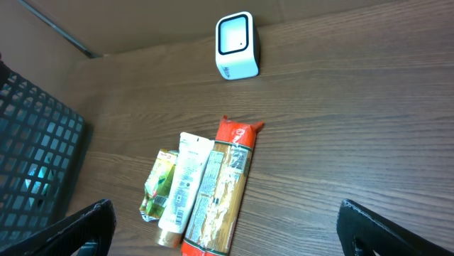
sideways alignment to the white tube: left: 6.1 centimeters
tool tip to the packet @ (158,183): 38.2 centimeters
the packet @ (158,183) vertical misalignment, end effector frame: down: 21.4 centimeters
